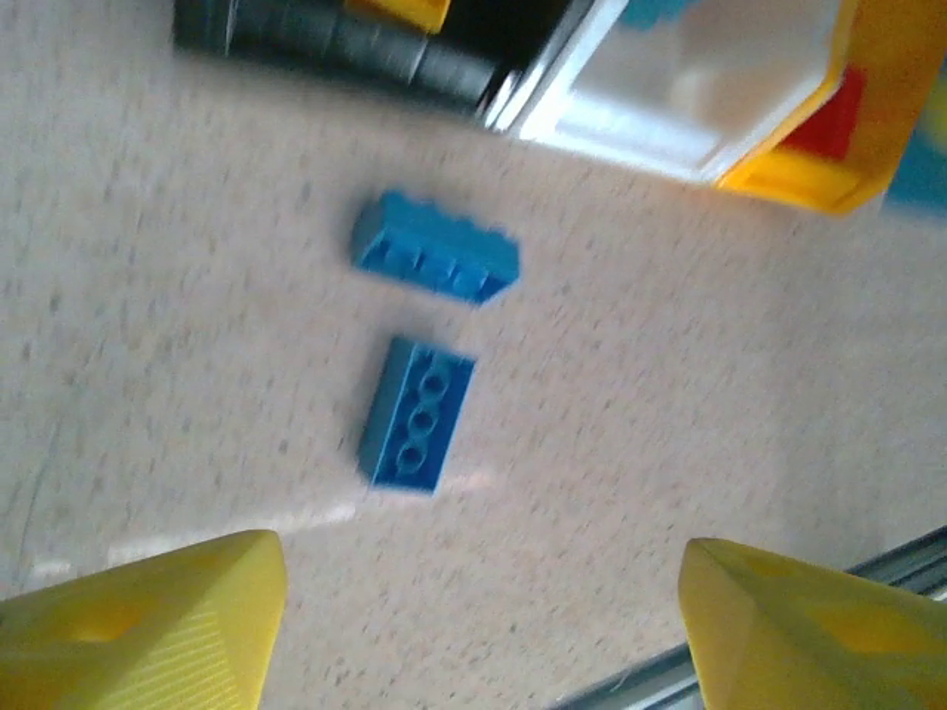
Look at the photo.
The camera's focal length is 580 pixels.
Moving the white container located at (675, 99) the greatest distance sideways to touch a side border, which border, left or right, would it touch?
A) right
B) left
B

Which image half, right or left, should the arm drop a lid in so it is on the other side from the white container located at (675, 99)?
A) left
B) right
A

